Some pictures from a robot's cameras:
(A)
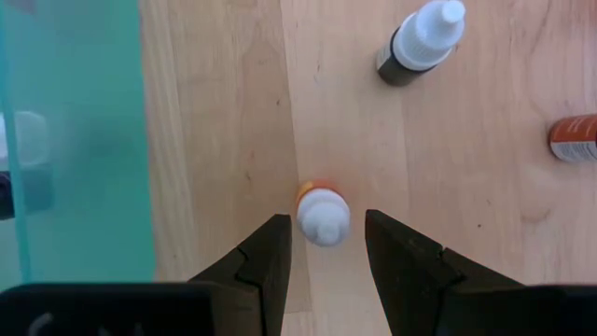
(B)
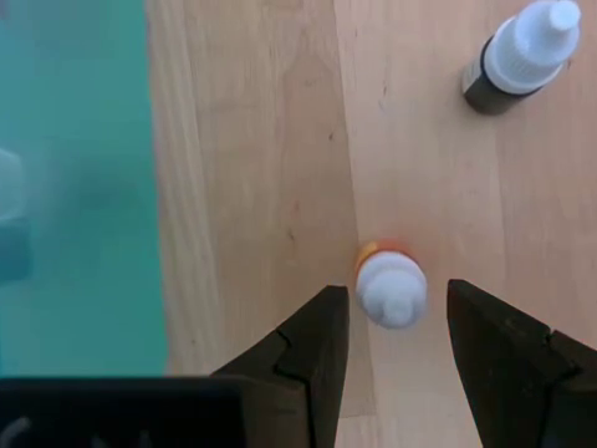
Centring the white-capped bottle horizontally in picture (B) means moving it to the left.
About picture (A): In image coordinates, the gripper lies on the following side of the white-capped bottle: left.
